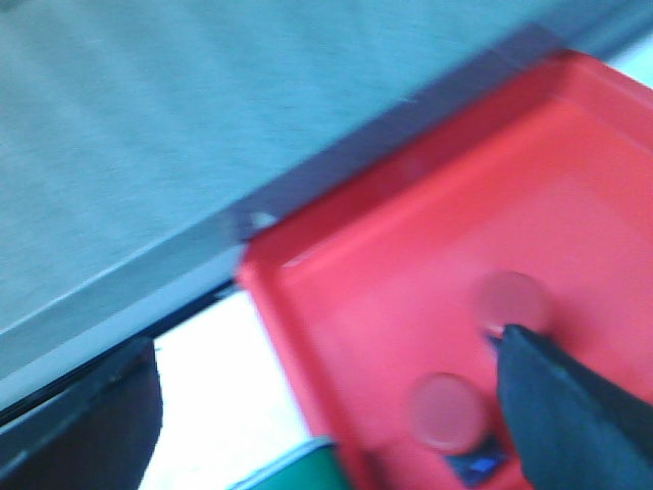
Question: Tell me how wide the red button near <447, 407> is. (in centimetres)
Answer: 3.4 centimetres

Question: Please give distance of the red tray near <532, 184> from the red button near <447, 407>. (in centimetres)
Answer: 20.8 centimetres

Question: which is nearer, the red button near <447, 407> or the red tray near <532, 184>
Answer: the red button

